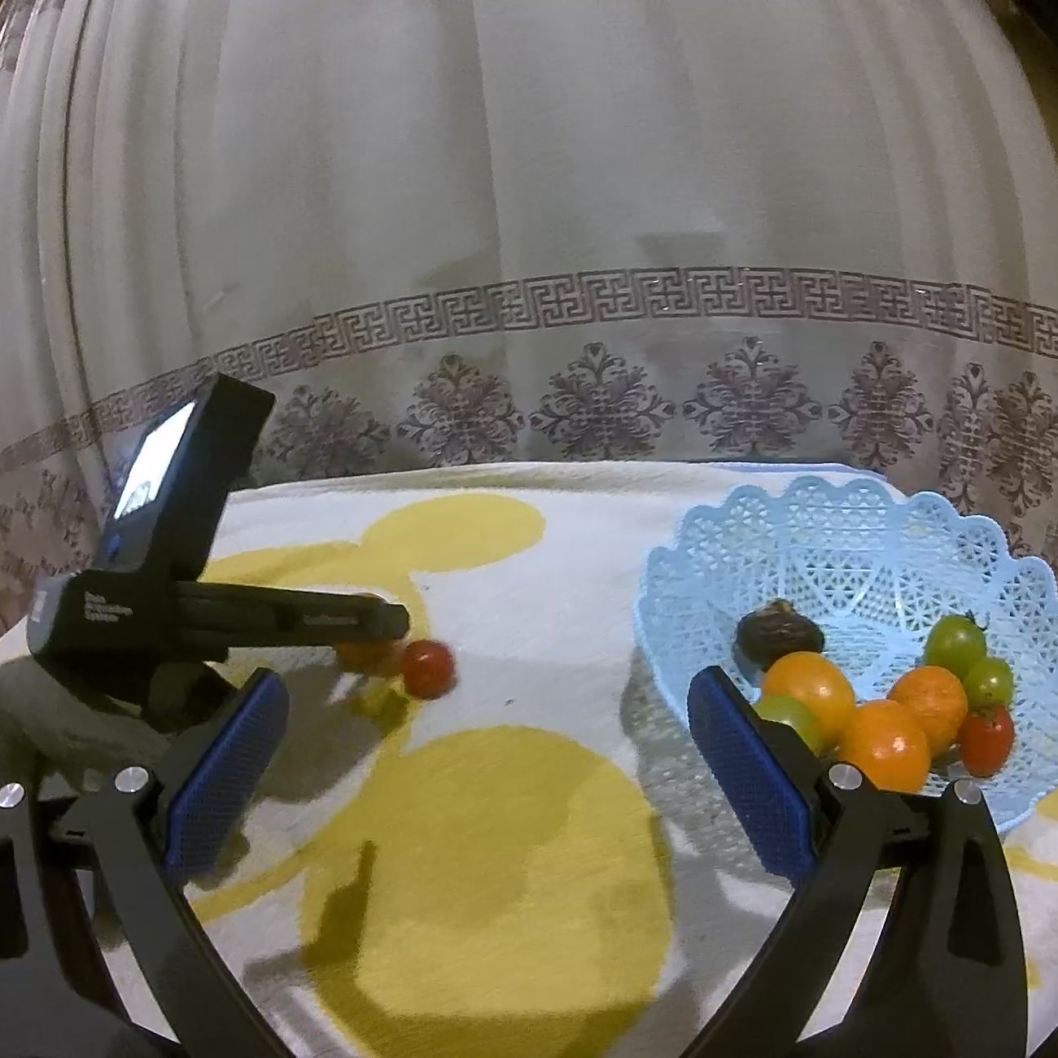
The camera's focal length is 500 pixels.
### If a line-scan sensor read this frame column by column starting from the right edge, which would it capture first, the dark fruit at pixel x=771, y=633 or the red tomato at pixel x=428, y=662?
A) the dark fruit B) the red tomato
A

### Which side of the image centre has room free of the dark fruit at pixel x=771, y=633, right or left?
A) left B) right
A

